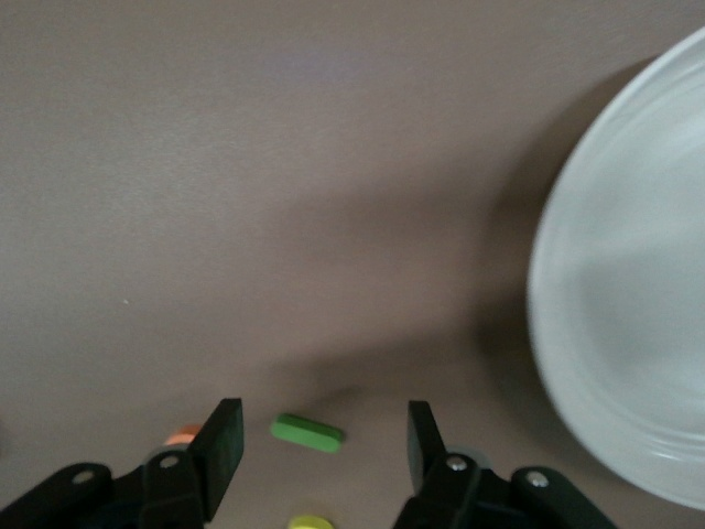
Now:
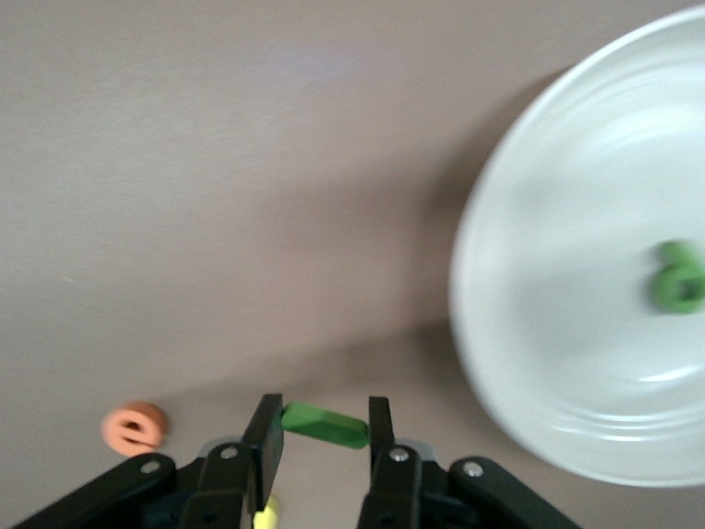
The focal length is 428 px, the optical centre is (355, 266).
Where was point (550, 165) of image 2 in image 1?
[625, 163]
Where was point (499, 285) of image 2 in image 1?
[570, 289]
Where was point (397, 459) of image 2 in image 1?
on the gripper
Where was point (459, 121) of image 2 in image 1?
[528, 120]
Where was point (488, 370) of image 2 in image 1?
[561, 378]
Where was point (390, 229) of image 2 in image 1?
[455, 232]
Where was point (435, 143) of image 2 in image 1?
[503, 143]
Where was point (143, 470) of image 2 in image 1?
on the gripper
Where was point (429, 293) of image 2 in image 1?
[495, 298]
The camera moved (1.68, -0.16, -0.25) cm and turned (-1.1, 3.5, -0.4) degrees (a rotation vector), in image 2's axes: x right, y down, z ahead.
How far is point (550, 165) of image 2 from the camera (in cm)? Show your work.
Same point in image 1: (625, 163)
Lens distortion: small
Without the rotation = (625, 163) rotated by (1.1, -3.5, 0.4) degrees = (592, 160)
Disparity in x = 592 - 550 = 42 px
Pixels from centre = 592 - 355 = 237 px
Depth = (focal length · move right - pixels from centre · move ahead) / disparity = (428 · 1.68 - 237 · (-0.25)) / 42 = (719.04 - (-59.25)) / 42 = 778.29 / 42 = 18.5 cm
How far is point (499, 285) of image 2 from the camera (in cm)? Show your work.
Same point in image 1: (570, 289)
Lens distortion: small
Without the rotation = (570, 289) rotated by (1.1, -3.5, 0.4) degrees = (538, 282)
Disparity in x = 538 - 499 = 39 px
Pixels from centre = 538 - 355 = 183 px
Depth = (focal length · move right - pixels from centre · move ahead) / disparity = (428 · 1.68 - 183 · (-0.25)) / 39 = (719.04 - (-45.75)) / 39 = 764.79 / 39 = 19.6 cm
